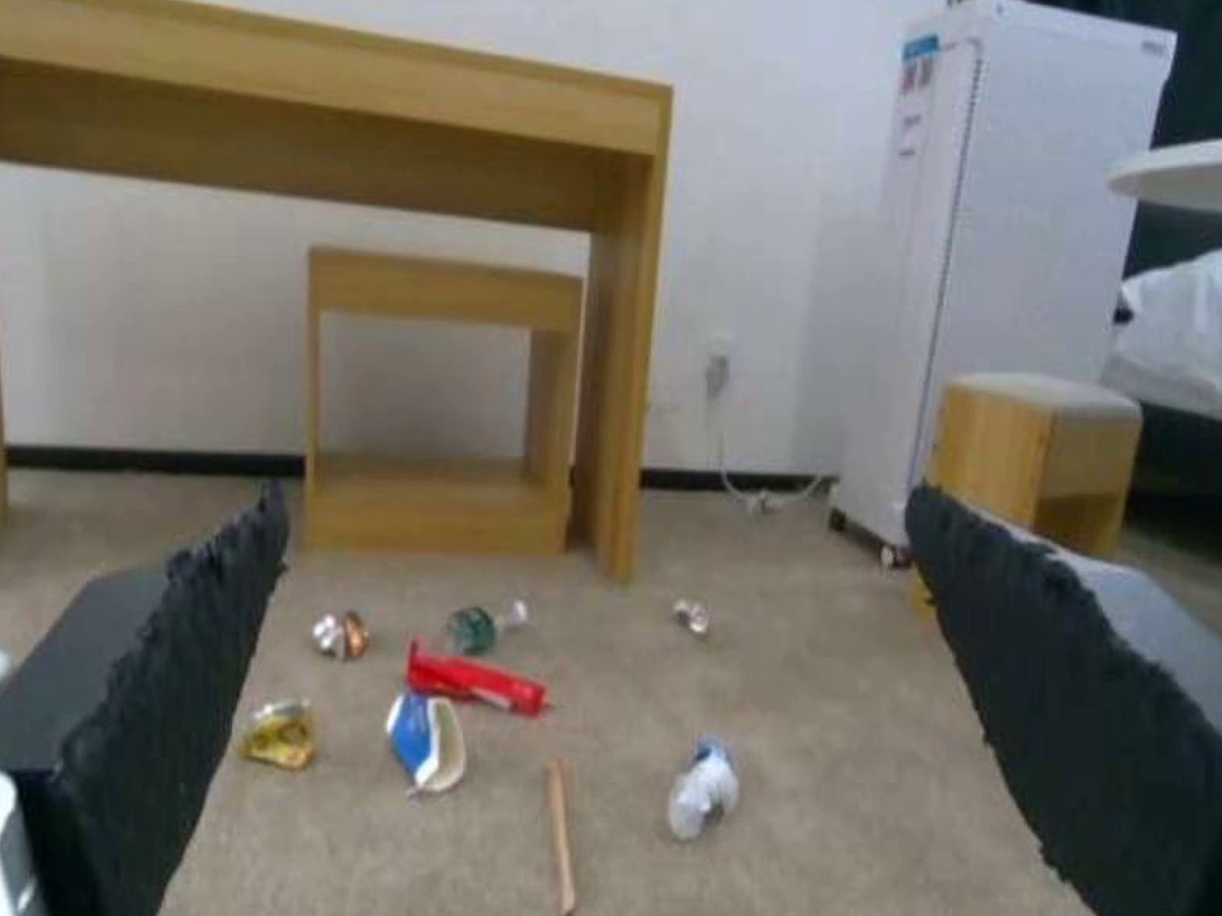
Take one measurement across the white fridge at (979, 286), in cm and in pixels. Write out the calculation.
Actual size ≈ 57.6 cm
Endpoints: (870, 264), (1111, 314)
Size in pixels = sqrt((1111 - 870)^2 + (314 - 264)^2) = 246 px
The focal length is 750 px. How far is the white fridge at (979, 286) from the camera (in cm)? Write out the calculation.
Depth = focal length * actual size / size in pixels = 750 * 57.6 / 246 = 175.6 cm
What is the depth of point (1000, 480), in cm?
146.6
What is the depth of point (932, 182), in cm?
175.0
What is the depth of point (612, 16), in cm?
198.0
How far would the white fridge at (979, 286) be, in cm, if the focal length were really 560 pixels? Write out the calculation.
Depth = focal length * actual size / size in pixels = 560 * 57.6 / 246 = 131.1 cm
